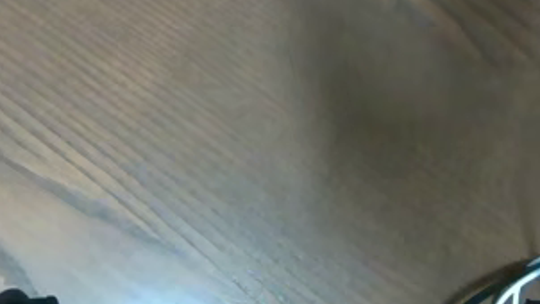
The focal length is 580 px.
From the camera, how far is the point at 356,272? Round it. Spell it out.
Thirty-one centimetres
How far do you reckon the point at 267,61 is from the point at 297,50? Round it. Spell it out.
Two centimetres
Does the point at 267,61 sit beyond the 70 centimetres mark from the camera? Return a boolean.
False
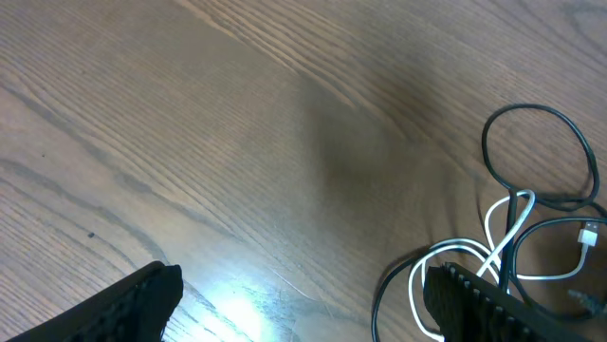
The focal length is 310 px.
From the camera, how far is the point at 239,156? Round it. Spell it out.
Thirty-two centimetres
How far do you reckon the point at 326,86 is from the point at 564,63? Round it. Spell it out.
Twenty-eight centimetres
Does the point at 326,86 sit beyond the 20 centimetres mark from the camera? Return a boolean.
True
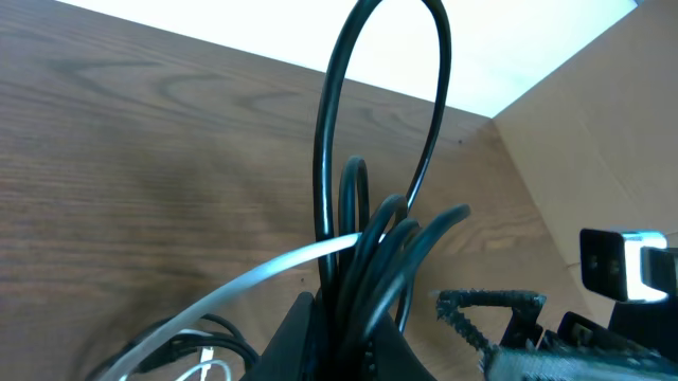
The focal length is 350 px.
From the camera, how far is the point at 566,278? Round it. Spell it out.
Seventy-three centimetres
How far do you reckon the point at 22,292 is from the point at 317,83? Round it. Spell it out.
Forty-six centimetres
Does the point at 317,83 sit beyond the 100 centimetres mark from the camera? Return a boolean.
False
